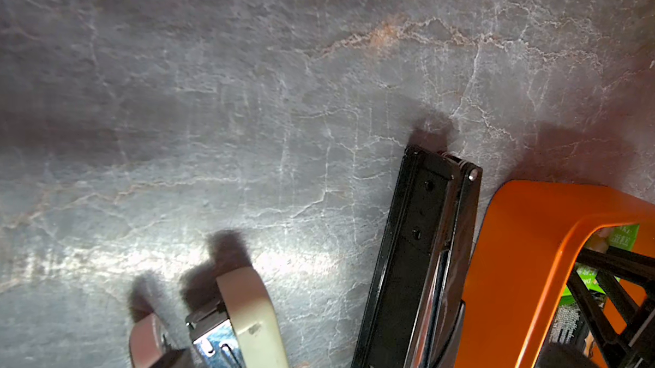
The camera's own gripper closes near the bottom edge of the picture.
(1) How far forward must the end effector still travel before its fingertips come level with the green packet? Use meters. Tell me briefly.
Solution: 0.178 meters along the approach axis.
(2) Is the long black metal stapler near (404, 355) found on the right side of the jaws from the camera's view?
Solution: Yes.
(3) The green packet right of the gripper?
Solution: Yes.
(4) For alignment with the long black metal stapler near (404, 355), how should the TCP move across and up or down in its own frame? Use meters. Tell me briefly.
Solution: You'd move 0.019 meters to the right and 0.089 meters down.
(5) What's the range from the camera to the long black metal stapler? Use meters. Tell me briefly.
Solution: I'd say 0.195 meters.
